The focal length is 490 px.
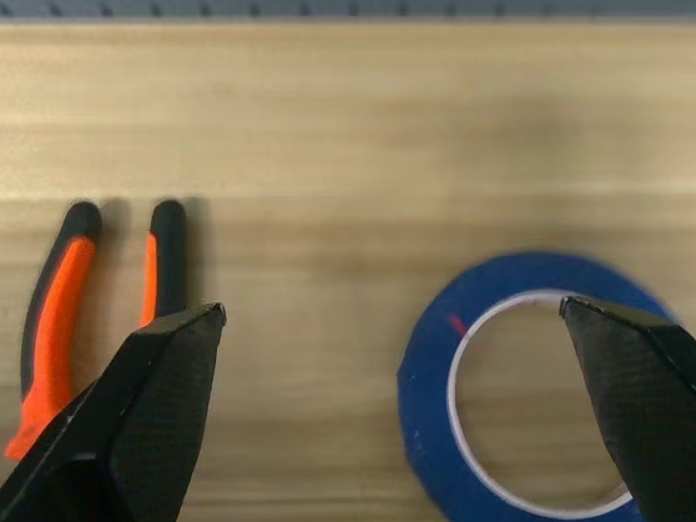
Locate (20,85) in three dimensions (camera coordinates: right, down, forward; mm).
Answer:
(-149, -80, 223)

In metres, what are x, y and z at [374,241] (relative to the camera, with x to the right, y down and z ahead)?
(0.010, -0.007, 0.186)

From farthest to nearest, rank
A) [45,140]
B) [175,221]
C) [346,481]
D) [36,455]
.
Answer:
[45,140]
[175,221]
[346,481]
[36,455]

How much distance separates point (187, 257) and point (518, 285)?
12.0 cm

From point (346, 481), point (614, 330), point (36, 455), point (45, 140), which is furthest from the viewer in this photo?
point (45, 140)

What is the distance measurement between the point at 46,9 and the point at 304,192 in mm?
156

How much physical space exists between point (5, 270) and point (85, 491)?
15.7 cm

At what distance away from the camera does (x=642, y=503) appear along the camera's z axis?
76 millimetres

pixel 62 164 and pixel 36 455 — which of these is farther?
pixel 62 164

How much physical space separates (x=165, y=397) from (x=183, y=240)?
0.12 metres

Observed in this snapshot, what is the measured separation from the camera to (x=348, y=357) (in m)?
0.16

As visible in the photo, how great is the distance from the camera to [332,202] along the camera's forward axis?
19.5cm

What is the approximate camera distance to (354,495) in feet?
0.48

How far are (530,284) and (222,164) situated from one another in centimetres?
13.0

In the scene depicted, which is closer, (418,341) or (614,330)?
(614,330)

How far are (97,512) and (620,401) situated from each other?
0.08 m

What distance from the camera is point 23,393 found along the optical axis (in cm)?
15.0

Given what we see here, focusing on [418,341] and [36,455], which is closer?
[36,455]

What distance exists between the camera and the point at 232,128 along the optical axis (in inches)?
8.43

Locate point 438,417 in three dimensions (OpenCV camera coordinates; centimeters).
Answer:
(2.8, 4.8, 14.8)

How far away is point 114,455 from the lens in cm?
6.0

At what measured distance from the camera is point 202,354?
3.60 inches

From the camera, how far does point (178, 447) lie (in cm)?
7.7
